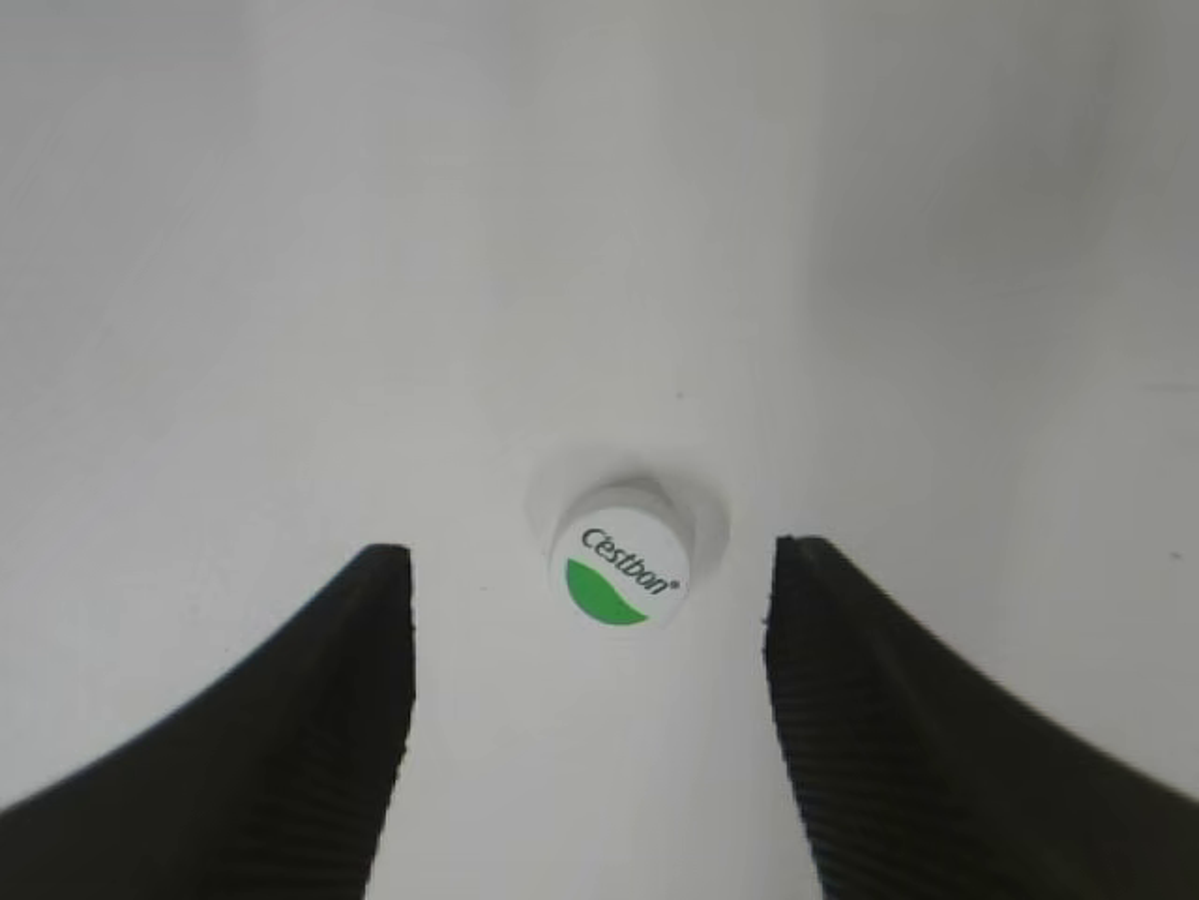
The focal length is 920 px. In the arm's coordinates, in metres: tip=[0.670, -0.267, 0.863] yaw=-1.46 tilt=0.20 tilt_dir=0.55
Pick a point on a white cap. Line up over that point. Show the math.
White cap: at (622, 544)
Going straight down, the gripper lands at: (621, 432)
Gap right in the image ≈ 0.001 m
Gap up in the image ≈ -0.022 m
Image right, in the arm's axes = (cos(yaw), sin(yaw)) = (cos(-1.46), sin(-1.46)) = (0.111, -0.994)
Image up, in the arm's axes = (-sin(yaw), cos(yaw)) = (0.994, 0.111)
Move = gap right × image right + gap up × image up = 0.001 × (0.111, -0.994) + (-0.022) × (0.994, 0.111) = (-0.022, -0.003) m
Target = tip + move = (0.670, -0.267) + (-0.022, -0.003) = (0.648, -0.270) m
Length of the move = √((-0.022)² + (-0.003)²) = 0.022 m
Lined up before the move (within 0.02 m)? 0.022 ≥ 0.02, so no
